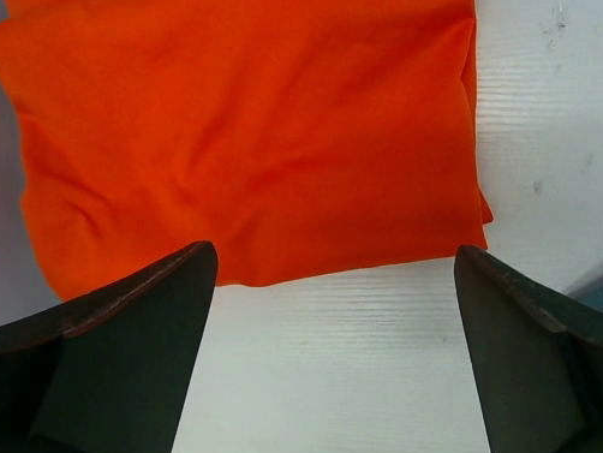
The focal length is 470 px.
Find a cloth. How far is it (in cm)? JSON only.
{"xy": [251, 85], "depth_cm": 24.2}
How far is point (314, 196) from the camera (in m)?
0.24
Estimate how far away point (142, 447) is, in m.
0.10
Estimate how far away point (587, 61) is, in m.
0.24
